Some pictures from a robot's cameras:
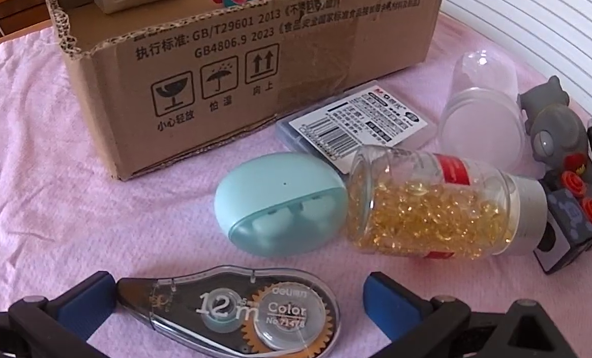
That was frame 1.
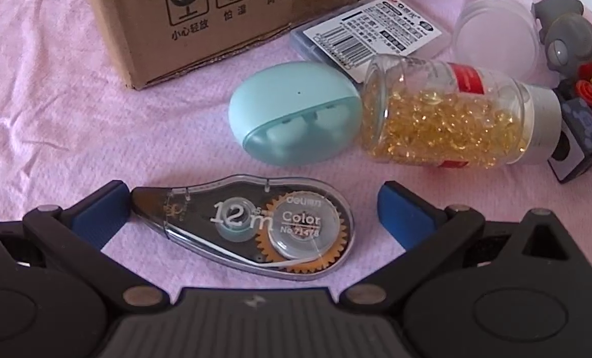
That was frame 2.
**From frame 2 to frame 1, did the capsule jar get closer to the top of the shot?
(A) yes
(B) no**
(B)

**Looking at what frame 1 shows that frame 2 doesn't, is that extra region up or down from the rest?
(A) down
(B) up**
(B)

